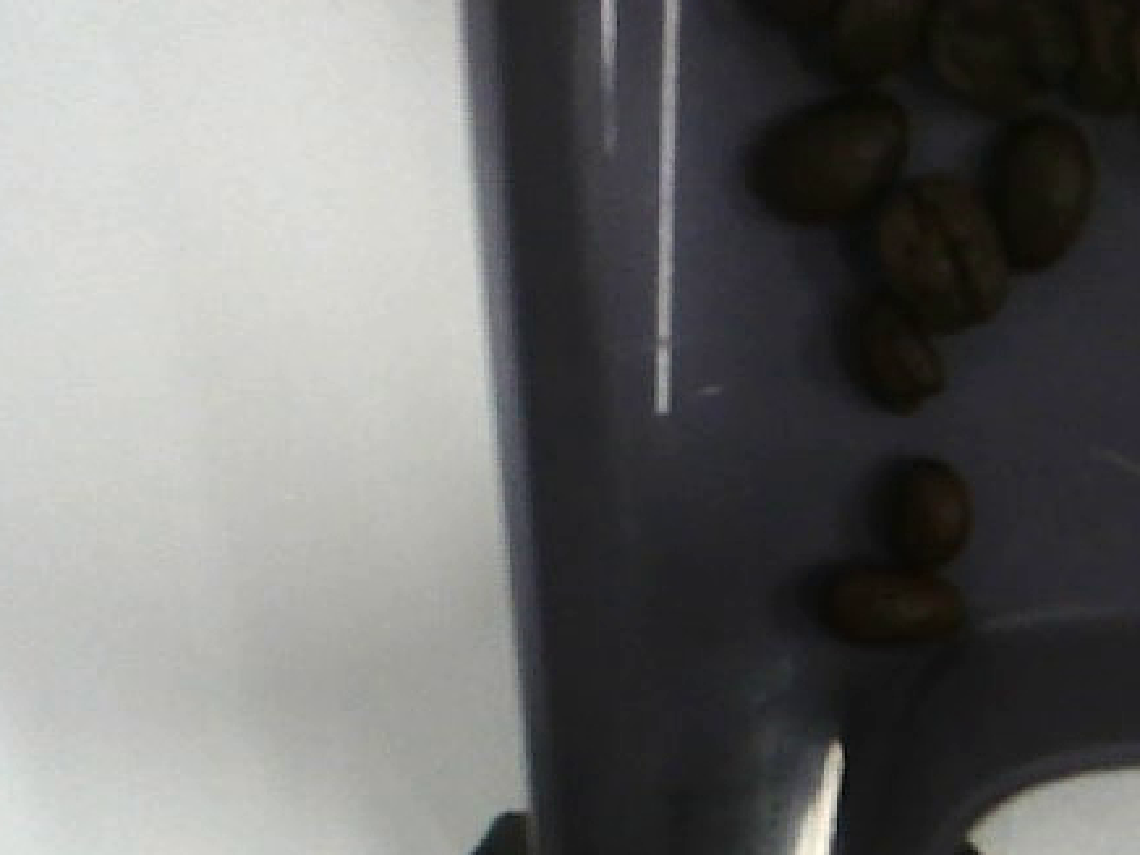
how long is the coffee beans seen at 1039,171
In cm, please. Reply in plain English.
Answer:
In real life, the coffee beans seen at 1039,171 is about 1.2 cm long.
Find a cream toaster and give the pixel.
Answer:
The camera can't see the cream toaster from here.
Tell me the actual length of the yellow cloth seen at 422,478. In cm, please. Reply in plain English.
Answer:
I don't see a yellow cloth.
